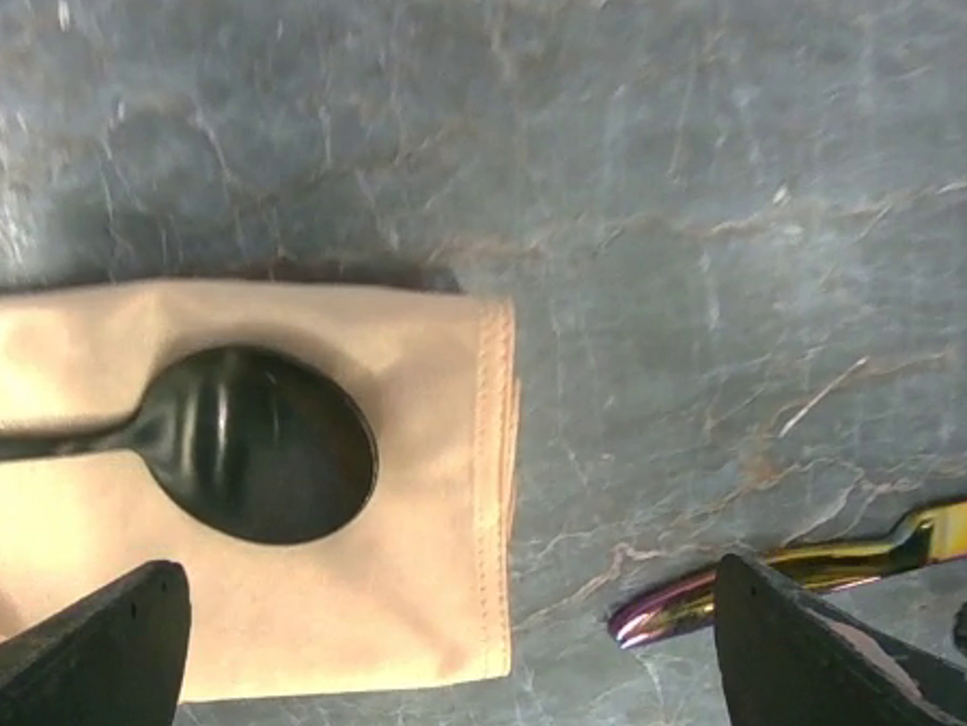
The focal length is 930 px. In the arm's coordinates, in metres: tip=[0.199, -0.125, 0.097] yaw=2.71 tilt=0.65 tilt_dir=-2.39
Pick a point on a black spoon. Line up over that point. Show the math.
Black spoon: pixel (250, 436)
Going straight down, the gripper lands at: (371, 476)
Gap right in the image: about -0.025 m
Gap up in the image: about 0.011 m
Image right, in the arm's axes = (cos(yaw), sin(yaw)) = (cos(2.71), sin(2.71)) = (-0.908, 0.418)
Image up, in the arm's axes = (-sin(yaw), cos(yaw)) = (-0.418, -0.908)
Move = gap right * image right + gap up * image up = -0.025 * (-0.908, 0.418) + 0.011 * (-0.418, -0.908) = (0.018, -0.020) m
New position = tip + move = (0.199, -0.125) + (0.018, -0.020) = (0.217, -0.145) m
Distance to move = sqrt(0.018^2 + (-0.020)^2) = 0.027 m
Lined up before moving (within 0.02 m)? 0.027 >= 0.02, so no
